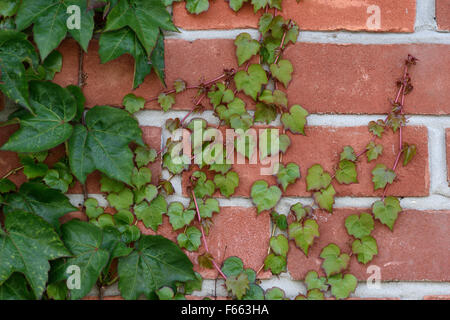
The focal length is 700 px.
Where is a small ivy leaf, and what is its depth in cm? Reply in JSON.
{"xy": [304, 234], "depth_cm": 59.9}
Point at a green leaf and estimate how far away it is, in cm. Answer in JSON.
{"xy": [104, 144], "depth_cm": 58.3}
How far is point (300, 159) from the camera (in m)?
0.61
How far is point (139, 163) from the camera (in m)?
0.60
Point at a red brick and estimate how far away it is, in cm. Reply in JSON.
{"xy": [329, 158], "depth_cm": 60.6}
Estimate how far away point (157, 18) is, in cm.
58.6
